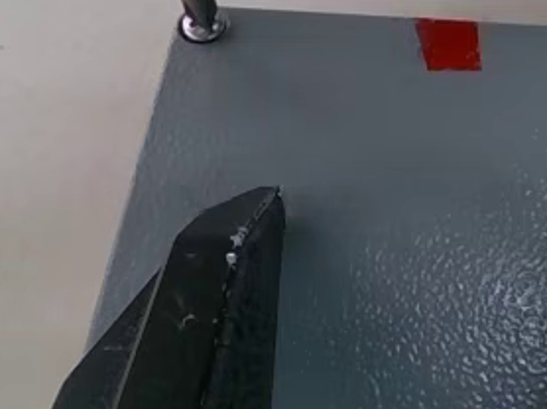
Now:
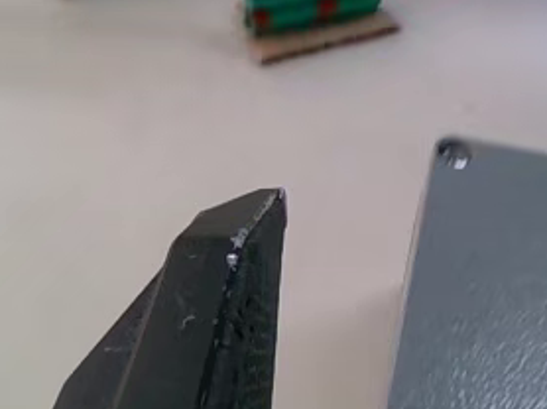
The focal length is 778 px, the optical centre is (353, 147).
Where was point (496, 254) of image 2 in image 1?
[246, 151]
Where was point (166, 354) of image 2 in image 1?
on the gripper
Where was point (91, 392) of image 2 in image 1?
on the gripper
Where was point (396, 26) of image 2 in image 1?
out of view
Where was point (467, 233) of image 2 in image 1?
[209, 126]
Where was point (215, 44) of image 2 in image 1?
out of view
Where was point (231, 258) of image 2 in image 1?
on the gripper
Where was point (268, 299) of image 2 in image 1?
on the gripper
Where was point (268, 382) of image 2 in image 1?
on the gripper
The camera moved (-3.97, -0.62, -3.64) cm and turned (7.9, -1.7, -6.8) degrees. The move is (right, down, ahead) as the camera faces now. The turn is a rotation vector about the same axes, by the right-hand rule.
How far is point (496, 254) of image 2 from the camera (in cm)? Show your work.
In image 1: (246, 151)
Lens distortion: small
Without the rotation = (246, 151) rotated by (-7.9, 1.7, 6.8) degrees = (262, 247)
Parallax in x = 262 - 496 = -234 px
Pixels from centre = 262 - 353 = -91 px
Depth = (focal length * move right - pixels from centre * move ahead) / parallax = (778 * (-3.97) - (-91) * (-3.64)) / (-234) = (-3088.66 - 331.24) / (-234) = -3419.9 / (-234) = 14.6 cm
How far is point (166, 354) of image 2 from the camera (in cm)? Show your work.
In image 1: it moves with the camera, so can't triangulate
Depth by eye ~ 6.3 cm
